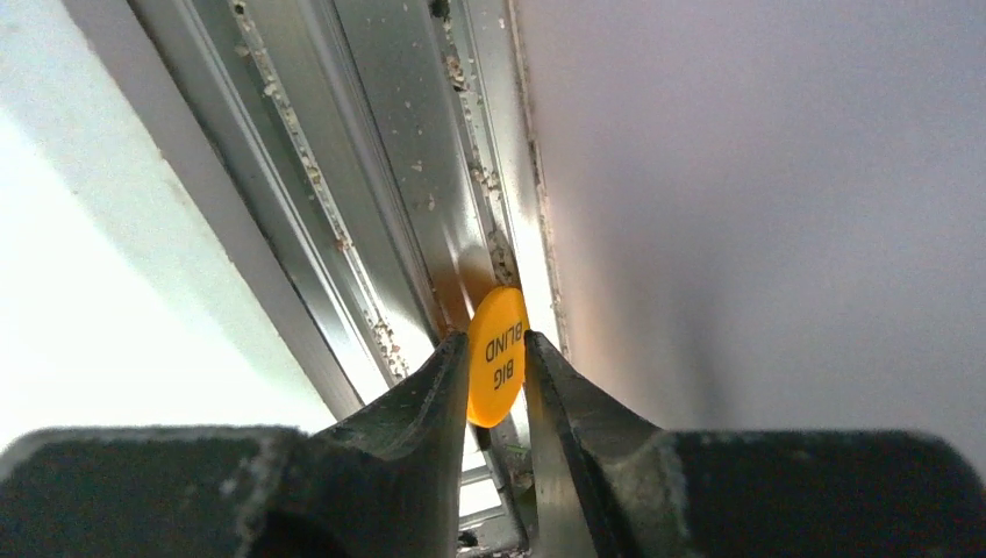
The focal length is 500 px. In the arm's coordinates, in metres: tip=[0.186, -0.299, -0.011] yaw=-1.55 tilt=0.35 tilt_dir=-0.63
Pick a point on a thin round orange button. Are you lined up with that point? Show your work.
Thin round orange button: pixel (498, 326)
Going straight down, the gripper lands at: (485, 306)
Gap right in the picture: about 0.004 m
Gap up in the picture: about -0.007 m
Picture right, in the arm's axes = (cos(yaw), sin(yaw)) = (cos(-1.55), sin(-1.55)) = (0.021, -1.000)
Picture up, in the arm's axes = (-sin(yaw), cos(yaw)) = (1.000, 0.021)
Move = gap right * picture right + gap up * picture up = 0.004 * (0.021, -1.000) + (-0.007) * (1.000, 0.021) = (-0.007, -0.004) m
Goal = tip + move = (0.186, -0.299) + (-0.007, -0.004) = (0.179, -0.303) m
Length of the move = sqrt((-0.007)^2 + (-0.004)^2) = 0.008 m
Lined up (within 0.02 m)? 0.008 < 0.02, so yes
